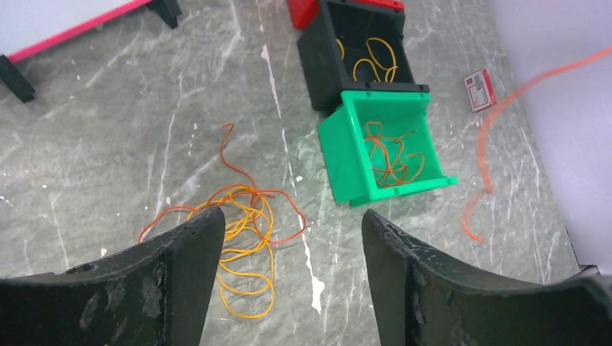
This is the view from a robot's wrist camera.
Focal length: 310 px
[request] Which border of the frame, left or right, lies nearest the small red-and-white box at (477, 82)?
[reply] right
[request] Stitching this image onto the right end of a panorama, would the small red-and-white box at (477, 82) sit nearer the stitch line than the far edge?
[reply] no
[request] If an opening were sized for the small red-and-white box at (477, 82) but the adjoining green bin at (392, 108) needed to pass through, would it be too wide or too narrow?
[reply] too narrow
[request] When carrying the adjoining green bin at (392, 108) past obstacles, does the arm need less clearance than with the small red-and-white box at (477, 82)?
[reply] no
